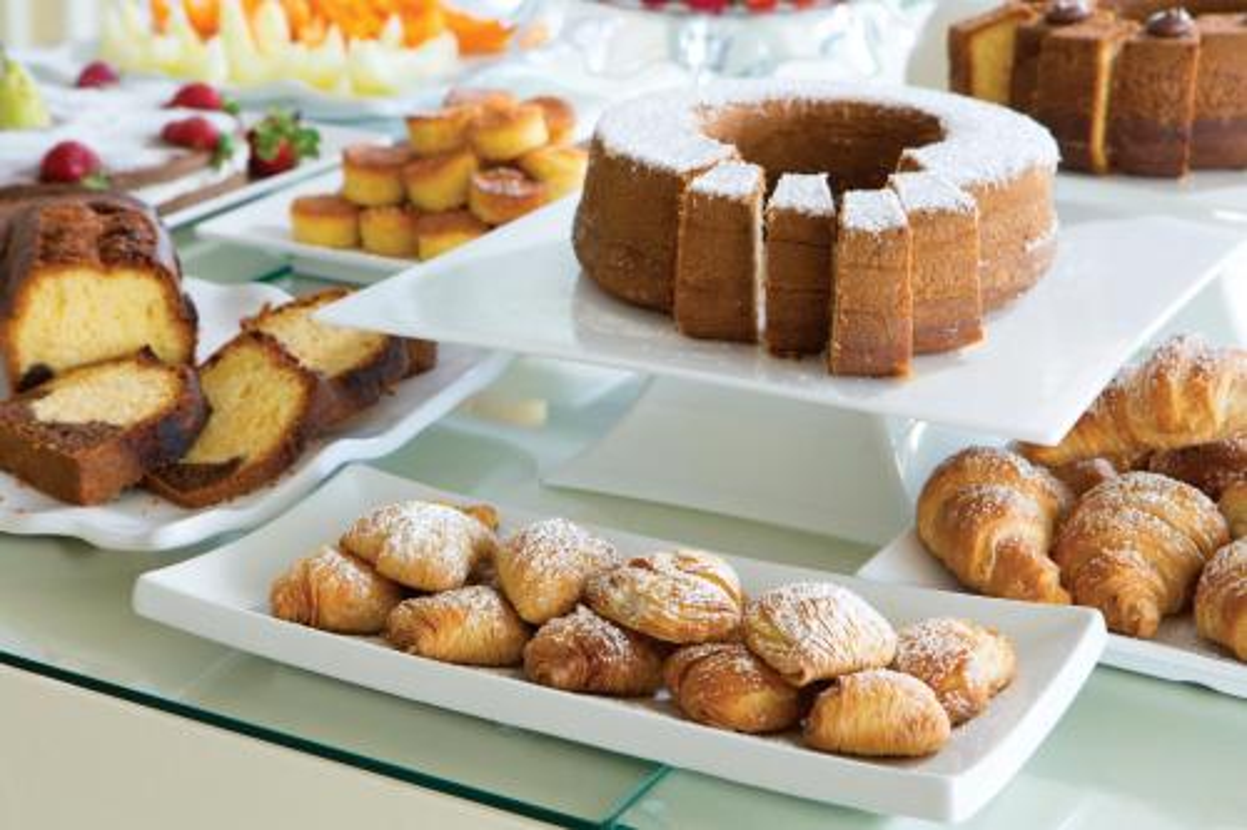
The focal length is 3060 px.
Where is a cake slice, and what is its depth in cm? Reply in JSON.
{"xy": [342, 352], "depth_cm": 165.3}
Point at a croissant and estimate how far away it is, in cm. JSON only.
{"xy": [1138, 549], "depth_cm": 139.3}
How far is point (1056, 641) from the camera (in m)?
1.339
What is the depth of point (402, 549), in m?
1.369
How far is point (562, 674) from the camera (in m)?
1.302
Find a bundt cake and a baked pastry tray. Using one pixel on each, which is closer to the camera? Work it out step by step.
Bundt cake: at (879, 233), depth ≈ 145.0 cm
Baked pastry tray: at (637, 729), depth ≈ 127.9 cm
Compare the depths: 127.9 < 145.0
Closer to the camera: baked pastry tray
